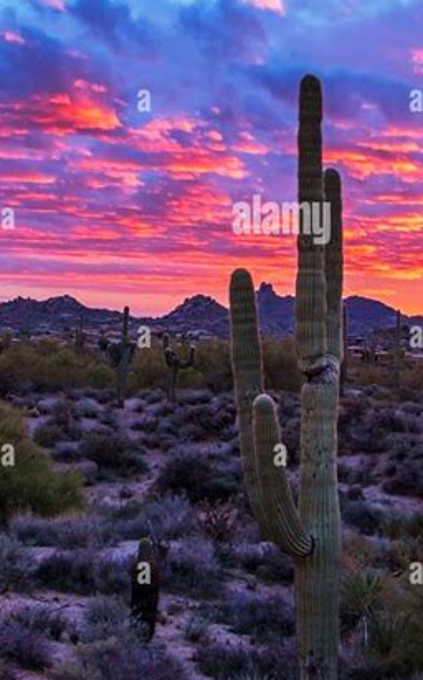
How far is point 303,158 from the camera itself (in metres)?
9.04

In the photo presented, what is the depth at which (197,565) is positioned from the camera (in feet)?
46.9

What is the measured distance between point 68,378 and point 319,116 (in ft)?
101

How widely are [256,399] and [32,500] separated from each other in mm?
9136

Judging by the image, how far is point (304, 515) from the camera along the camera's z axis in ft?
29.6

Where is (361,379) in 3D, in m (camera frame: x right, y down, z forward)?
(6.24, 1.66, 43.64)

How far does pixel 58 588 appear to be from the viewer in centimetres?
1278

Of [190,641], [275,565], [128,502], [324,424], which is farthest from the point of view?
[128,502]

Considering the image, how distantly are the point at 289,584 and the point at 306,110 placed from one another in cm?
741

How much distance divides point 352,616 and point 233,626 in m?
1.39

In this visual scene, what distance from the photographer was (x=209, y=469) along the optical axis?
70.9ft

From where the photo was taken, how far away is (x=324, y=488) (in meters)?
9.07

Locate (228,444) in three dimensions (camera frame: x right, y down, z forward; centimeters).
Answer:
(45, 261, 2667)

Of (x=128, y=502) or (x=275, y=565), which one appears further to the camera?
(x=128, y=502)

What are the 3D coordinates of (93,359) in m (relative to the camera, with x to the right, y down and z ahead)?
(-4.90, 0.81, 44.32)

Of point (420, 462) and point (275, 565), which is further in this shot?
point (420, 462)

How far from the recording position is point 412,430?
2940 cm

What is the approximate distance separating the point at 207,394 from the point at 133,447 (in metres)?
10.9

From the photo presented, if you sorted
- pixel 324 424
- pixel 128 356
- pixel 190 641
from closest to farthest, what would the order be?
pixel 324 424 → pixel 190 641 → pixel 128 356

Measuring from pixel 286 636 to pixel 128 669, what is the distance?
2987mm

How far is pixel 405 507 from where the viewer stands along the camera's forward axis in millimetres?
21219

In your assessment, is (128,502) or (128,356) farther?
(128,356)

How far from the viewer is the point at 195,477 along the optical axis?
21.1 m
